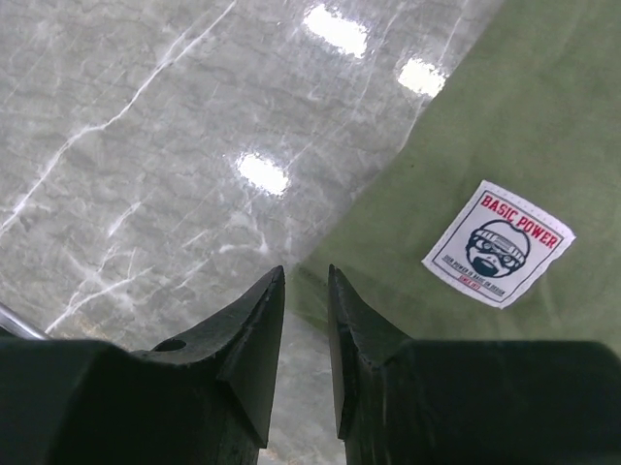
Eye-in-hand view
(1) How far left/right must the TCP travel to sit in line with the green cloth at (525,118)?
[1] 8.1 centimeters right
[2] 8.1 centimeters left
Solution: [1]
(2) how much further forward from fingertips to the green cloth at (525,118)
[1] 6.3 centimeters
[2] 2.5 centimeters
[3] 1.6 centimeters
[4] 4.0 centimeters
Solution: [4]
